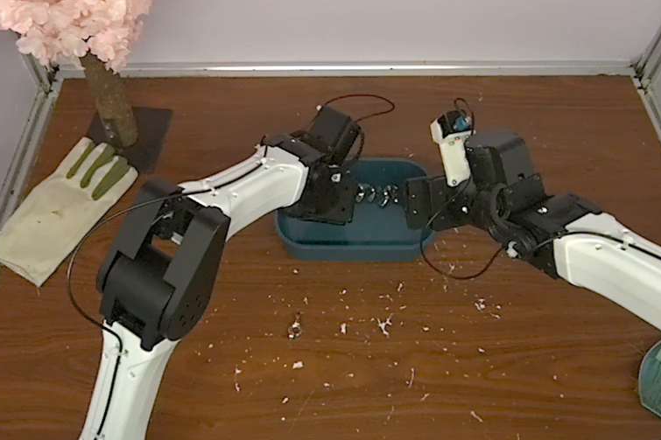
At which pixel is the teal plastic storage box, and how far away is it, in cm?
(377, 184), 104.5 cm
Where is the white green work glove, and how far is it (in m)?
(73, 200), 1.047 m
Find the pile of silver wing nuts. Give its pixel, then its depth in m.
(380, 194), 1.043 m
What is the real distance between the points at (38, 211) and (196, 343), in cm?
35.6
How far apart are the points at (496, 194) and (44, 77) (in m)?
0.94
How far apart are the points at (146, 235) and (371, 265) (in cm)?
47.7
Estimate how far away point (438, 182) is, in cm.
78.9
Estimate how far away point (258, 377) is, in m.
0.86
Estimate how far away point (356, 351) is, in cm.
88.6
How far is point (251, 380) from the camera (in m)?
0.86
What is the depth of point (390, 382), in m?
0.86
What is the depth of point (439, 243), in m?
0.99
